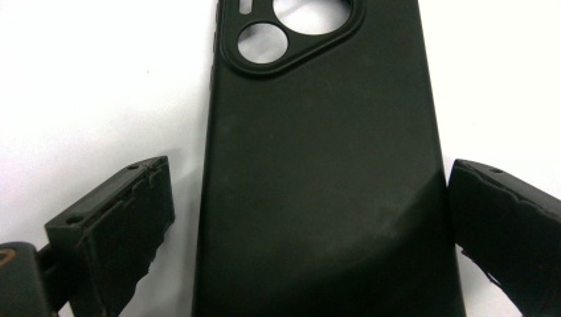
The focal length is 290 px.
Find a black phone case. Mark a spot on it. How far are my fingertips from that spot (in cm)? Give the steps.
Where the fingertips would meet: pixel (304, 178), depth ~ 11.4 cm
Black phone case: pixel (326, 237), depth ~ 8.0 cm
Forward = object depth - fingertip depth = 8.0 - 11.4 = -3.4 cm
Right of the fingertips ~ 0.3 cm
Down from the fingertips ~ 1.4 cm
Total distance = sqrt(forward**2 + right**2 + down**2) = sqrt((-3.4)**2 + 0.3**2 + 1.4**2) = 3.7 cm
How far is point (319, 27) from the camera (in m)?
0.116
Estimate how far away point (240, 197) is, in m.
0.083
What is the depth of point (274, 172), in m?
0.084
